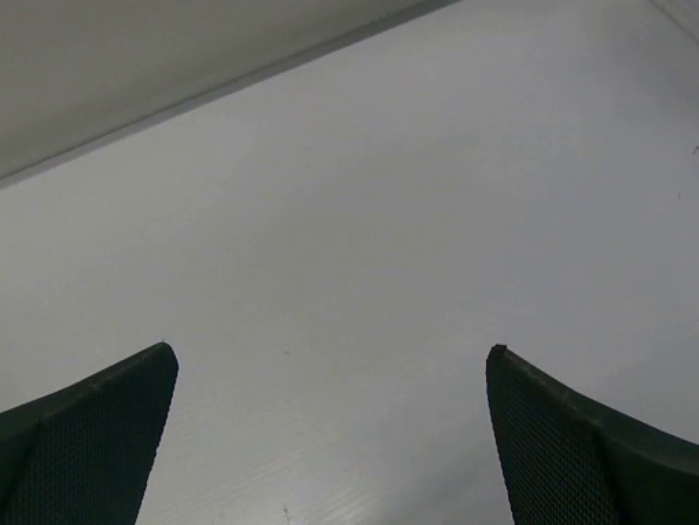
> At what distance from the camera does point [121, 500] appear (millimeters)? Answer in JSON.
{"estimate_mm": 112}
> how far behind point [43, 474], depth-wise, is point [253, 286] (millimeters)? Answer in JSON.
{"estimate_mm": 382}
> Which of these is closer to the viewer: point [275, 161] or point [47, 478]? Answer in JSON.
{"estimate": "point [47, 478]"}
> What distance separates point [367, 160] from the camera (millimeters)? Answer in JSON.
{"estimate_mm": 525}
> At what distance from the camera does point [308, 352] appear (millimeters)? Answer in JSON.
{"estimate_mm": 436}
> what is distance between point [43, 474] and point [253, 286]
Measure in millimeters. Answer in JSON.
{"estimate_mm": 384}
